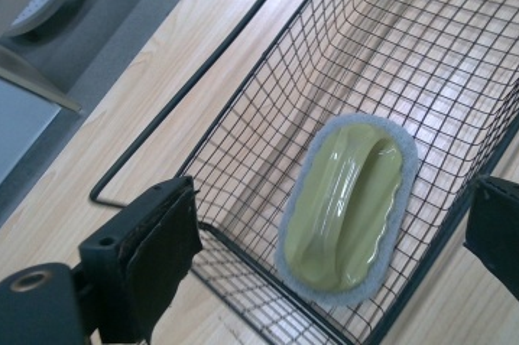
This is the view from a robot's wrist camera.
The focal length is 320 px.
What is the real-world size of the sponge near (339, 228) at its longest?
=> around 13.3 cm
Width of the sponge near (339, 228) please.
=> around 7.7 cm
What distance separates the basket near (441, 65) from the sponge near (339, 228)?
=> around 15.9 cm
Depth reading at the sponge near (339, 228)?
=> around 18.7 cm
